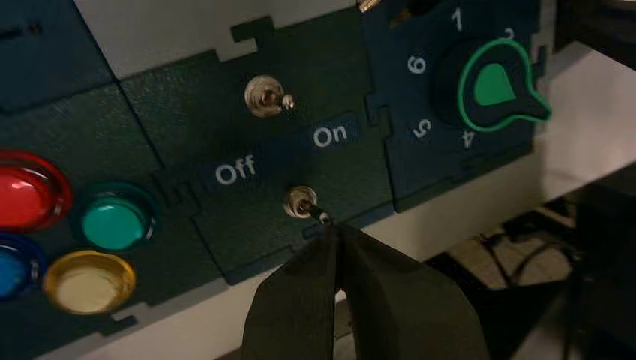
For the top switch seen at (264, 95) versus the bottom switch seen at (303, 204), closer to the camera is the top switch.
